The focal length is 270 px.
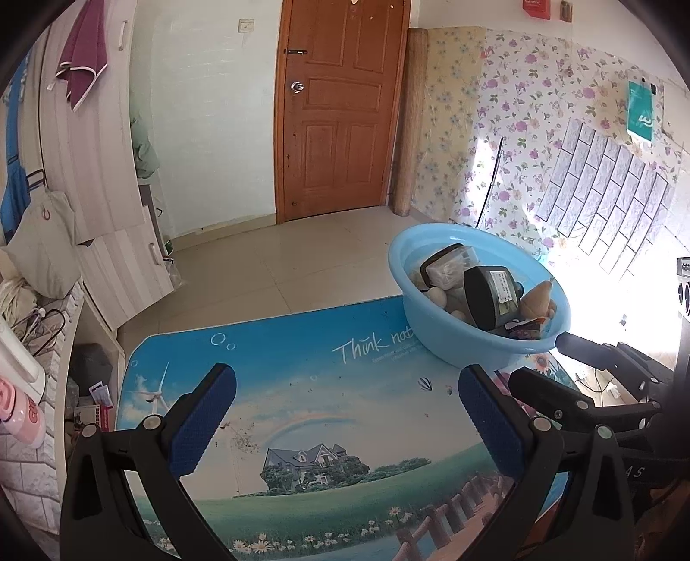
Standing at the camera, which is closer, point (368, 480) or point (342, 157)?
point (368, 480)

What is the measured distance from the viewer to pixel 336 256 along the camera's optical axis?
56.25 inches

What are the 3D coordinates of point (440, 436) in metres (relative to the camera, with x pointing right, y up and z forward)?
(0.093, -0.146, 0.223)

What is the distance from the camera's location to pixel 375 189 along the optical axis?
6.221 feet

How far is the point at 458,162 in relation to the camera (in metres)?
1.42

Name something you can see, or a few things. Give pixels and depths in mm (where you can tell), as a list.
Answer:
- wooden door (341, 108): 1371 mm
- clear-topped dark box (446, 268)
- blue landscape mat (302, 401): 248 mm
- light blue basin (436, 341): 273 mm

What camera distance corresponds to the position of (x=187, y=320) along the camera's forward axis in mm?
992

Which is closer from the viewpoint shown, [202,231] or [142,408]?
[142,408]

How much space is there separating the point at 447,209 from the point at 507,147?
61.5 centimetres

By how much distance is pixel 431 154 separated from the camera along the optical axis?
157.4cm

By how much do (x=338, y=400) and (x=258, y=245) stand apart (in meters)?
1.36

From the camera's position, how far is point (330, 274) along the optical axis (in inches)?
51.67

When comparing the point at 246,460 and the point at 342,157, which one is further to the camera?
the point at 342,157

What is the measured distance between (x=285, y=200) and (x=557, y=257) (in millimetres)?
1633

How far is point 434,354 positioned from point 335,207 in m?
1.68

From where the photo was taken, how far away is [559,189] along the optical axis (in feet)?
3.04

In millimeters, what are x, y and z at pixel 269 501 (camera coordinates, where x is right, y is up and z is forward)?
(-66, -179, 164)

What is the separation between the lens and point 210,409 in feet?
0.27
